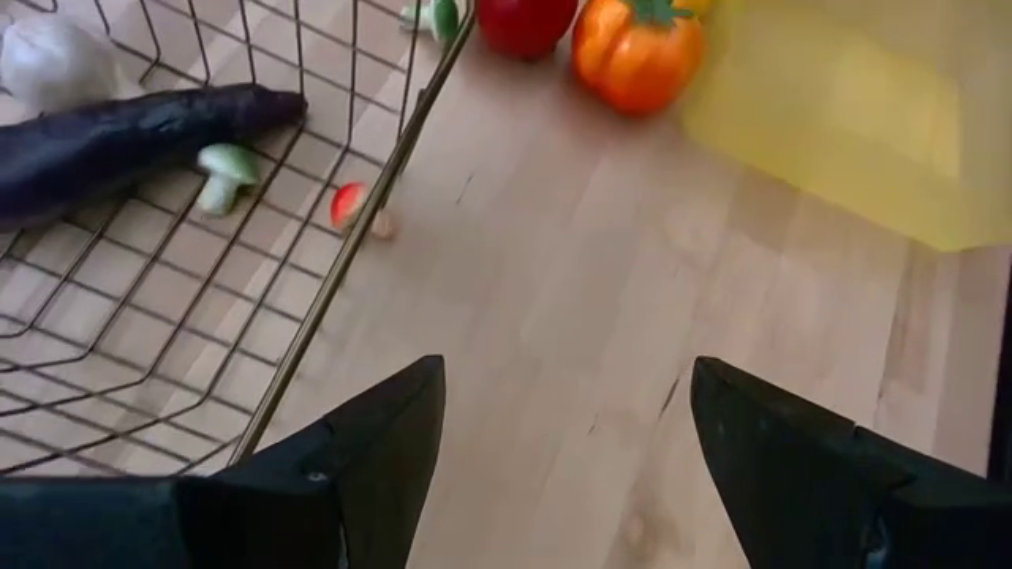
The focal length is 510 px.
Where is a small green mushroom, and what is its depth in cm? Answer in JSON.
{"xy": [226, 160], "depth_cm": 26.1}
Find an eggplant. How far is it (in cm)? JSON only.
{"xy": [86, 150], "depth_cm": 22.8}
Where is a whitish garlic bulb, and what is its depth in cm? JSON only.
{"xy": [60, 71], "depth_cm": 23.6}
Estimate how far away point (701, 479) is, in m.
0.299
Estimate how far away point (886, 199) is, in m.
0.381
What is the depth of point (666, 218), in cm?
33.5
